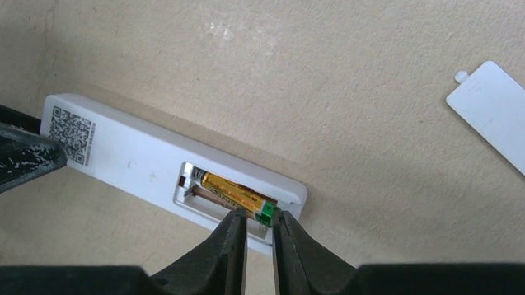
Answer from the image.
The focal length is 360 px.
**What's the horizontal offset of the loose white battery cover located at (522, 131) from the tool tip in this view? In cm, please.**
10.9 centimeters to the right

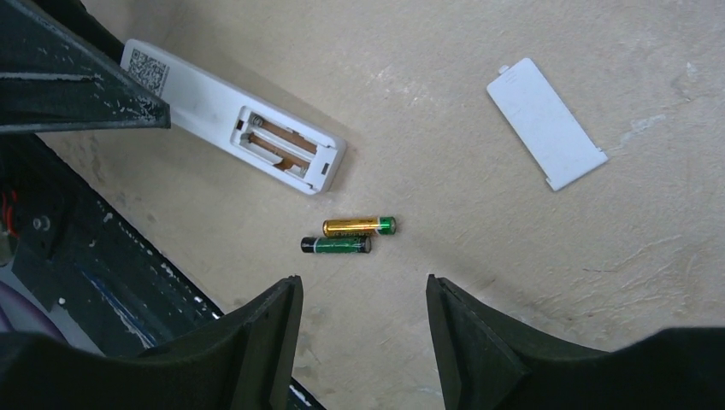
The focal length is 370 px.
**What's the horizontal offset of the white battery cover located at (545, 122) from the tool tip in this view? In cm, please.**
8.5 centimeters to the right

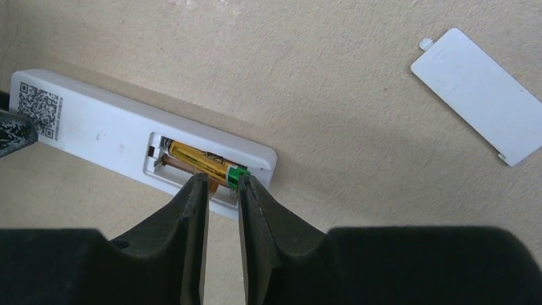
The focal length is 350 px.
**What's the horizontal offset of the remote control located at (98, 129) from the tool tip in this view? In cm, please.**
6.4 centimeters to the left

